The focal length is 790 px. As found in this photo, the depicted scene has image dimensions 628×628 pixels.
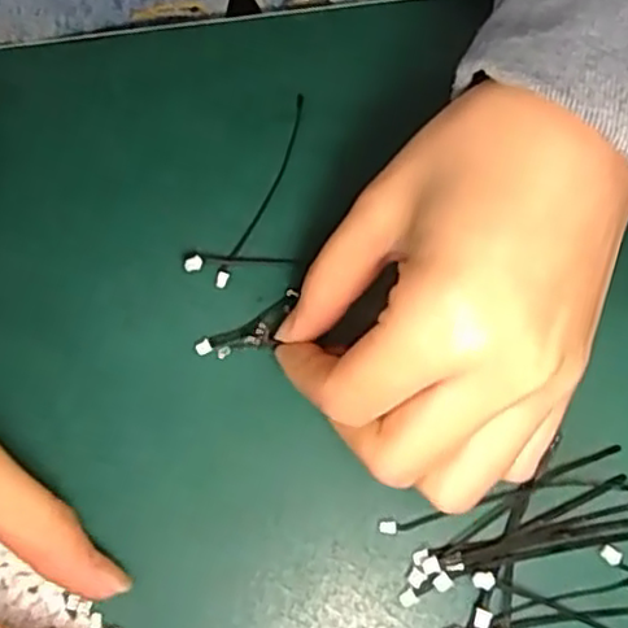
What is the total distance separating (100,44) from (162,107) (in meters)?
0.04

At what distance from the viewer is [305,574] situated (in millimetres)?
235

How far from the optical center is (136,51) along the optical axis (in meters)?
0.27

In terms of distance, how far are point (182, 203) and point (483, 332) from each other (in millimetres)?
122

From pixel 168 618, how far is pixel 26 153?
0.498 feet

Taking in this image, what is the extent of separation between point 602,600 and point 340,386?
101mm

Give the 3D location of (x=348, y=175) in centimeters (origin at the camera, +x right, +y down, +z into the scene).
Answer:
(1.1, -4.8, 26.5)

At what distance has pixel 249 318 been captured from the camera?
252mm

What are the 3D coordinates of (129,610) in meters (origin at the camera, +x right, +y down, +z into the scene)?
(-0.051, 0.079, 0.227)

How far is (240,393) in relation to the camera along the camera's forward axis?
0.800ft

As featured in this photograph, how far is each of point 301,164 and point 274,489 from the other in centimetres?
10.4

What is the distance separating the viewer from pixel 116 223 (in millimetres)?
255

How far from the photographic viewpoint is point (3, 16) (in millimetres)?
259

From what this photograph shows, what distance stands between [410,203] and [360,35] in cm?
10.6

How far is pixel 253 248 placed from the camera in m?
0.26

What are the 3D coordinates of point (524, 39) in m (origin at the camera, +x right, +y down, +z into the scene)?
(0.052, -0.068, 0.192)

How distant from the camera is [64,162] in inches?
10.24

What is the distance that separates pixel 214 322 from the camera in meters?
0.25
